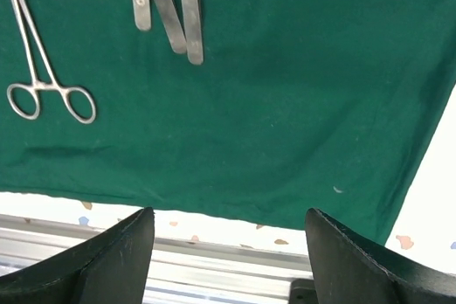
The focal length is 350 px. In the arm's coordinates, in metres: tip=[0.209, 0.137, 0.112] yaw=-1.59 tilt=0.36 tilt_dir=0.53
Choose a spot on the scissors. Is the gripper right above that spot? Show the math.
Scissors: at (38, 86)
Where the gripper would land: (259, 119)
Gap right in the image: about -0.163 m
Gap up in the image: about 0.016 m
Image right, in the arm's axes = (cos(yaw), sin(yaw)) = (cos(-1.59), sin(-1.59)) = (-0.019, -1.000)
Image up, in the arm's axes = (-sin(yaw), cos(yaw)) = (1.000, -0.019)
Move = gap right * image right + gap up * image up = -0.163 * (-0.019, -1.000) + 0.016 * (1.000, -0.019) = (0.019, 0.163) m
Goal = tip + move = (0.209, 0.137) + (0.019, 0.163) = (0.228, 0.300) m
Length of the move = sqrt(0.019^2 + 0.163^2) = 0.164 m
Lined up (within 0.02 m)? 0.164 >= 0.02, so no
